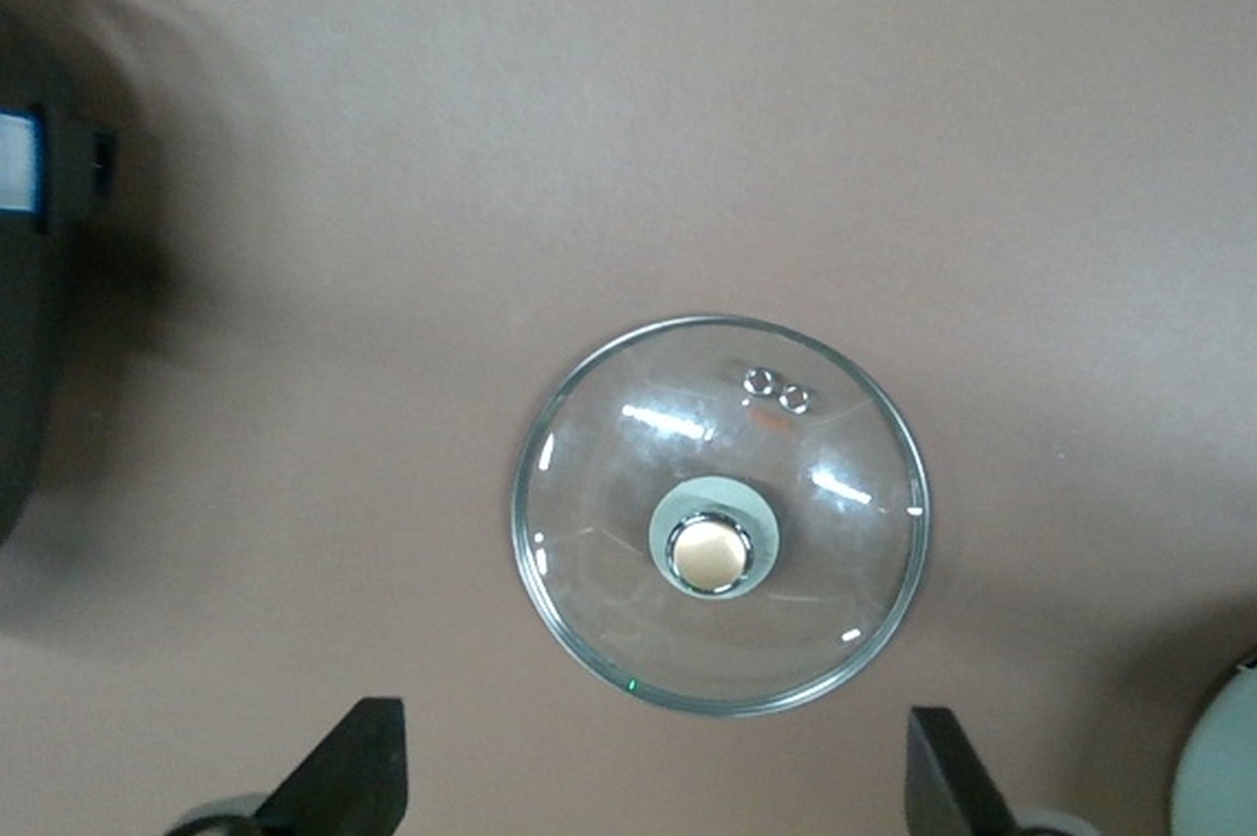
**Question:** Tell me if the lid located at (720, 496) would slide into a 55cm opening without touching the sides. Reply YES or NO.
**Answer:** YES

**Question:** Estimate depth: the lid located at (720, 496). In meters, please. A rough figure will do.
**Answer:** 0.47m

